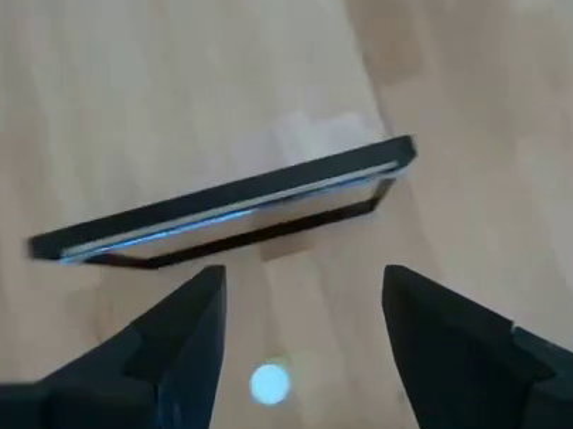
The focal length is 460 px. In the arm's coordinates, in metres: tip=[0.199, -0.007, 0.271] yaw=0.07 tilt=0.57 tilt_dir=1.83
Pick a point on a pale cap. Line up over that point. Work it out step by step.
Pale cap: at (270, 384)
Where the gripper would land: (313, 291)
Offset right in the picture ≈ -0.031 m
Offset up in the picture ≈ -0.066 m
Picture right, in the arm's axes = (cos(yaw), sin(yaw)) = (cos(0.07), sin(0.07)) = (0.998, 0.070)
Picture up, in the arm's axes = (-sin(yaw), cos(yaw)) = (-0.070, 0.998)
Move = offset right × picture right + offset up × picture up = -0.031 × (0.998, 0.070) + (-0.066) × (-0.070, 0.998) = (-0.026, -0.068) m
Goal = tip + move = (0.199, -0.007) + (-0.026, -0.068) = (0.173, -0.075) m
Length of the move = √((-0.026)² + (-0.068)²) = 0.073 m
Already lined up (within 0.02 m)? 0.073 ≥ 0.02, so no
